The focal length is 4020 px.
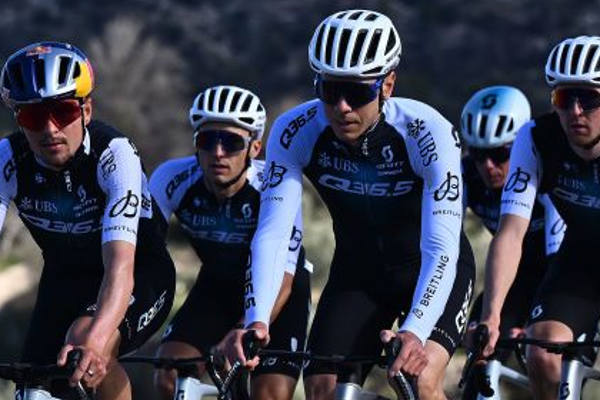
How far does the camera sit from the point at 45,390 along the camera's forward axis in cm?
1335

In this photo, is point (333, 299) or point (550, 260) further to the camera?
point (550, 260)

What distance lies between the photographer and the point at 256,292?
1366 centimetres

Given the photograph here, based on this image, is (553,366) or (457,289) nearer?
(457,289)

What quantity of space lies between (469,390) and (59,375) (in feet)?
15.4

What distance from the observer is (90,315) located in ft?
45.6

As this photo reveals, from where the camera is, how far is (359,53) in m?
13.8

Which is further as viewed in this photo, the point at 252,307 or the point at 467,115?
the point at 467,115

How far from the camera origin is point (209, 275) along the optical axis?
53.4ft

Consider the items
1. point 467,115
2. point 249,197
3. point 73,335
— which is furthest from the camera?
point 467,115

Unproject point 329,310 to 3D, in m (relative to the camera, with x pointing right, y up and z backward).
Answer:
(0.11, -0.40, -14.44)

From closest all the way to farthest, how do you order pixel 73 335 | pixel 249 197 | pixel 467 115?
pixel 73 335
pixel 249 197
pixel 467 115

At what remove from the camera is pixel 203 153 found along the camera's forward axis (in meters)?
15.9

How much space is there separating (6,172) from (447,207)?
1.56 m

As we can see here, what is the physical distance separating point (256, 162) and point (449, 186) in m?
2.78

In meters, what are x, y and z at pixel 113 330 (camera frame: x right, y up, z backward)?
(-0.62, -0.44, -13.45)

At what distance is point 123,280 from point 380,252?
139 centimetres

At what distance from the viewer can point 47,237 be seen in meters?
14.4

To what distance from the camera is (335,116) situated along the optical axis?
1419 cm

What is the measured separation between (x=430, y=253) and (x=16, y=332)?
216ft

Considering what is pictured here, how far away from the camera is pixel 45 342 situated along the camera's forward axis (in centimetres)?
1438

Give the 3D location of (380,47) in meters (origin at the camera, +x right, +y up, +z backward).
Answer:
(0.28, 0.52, -13.86)

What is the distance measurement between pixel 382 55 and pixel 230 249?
254cm
